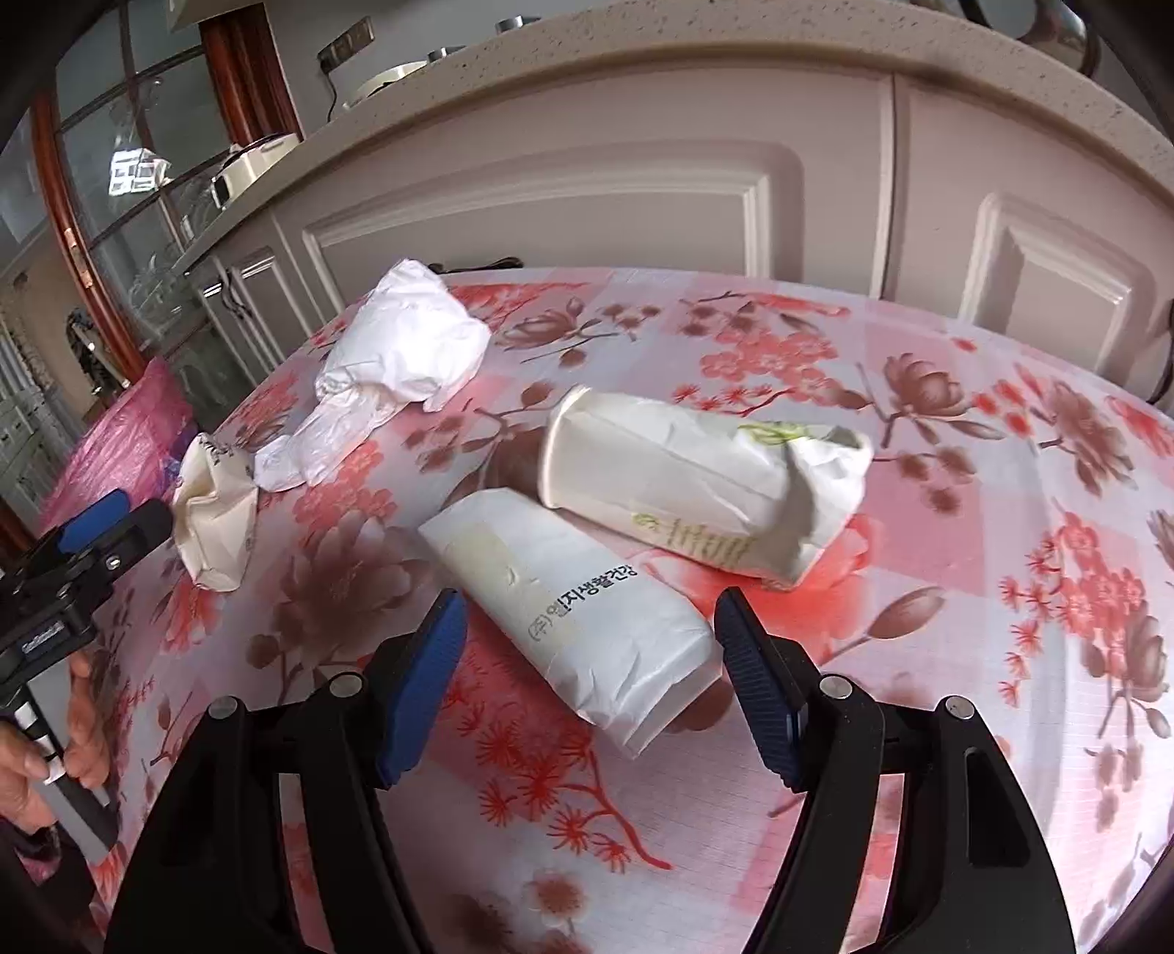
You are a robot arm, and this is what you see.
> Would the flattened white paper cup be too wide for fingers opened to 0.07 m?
no
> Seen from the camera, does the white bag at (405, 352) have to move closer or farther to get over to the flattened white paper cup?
closer
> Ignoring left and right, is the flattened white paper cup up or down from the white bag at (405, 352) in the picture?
down
